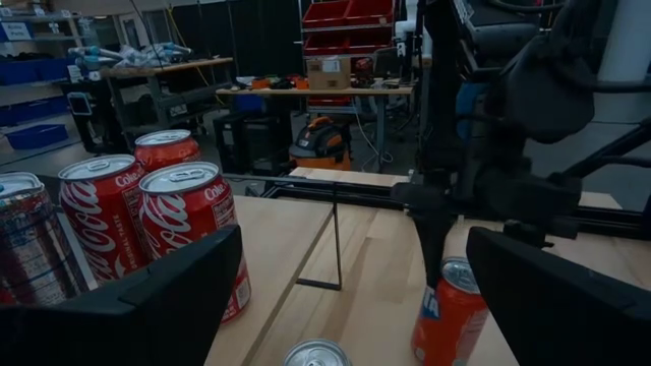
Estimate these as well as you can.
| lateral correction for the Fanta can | right |
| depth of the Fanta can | 0.339 m |
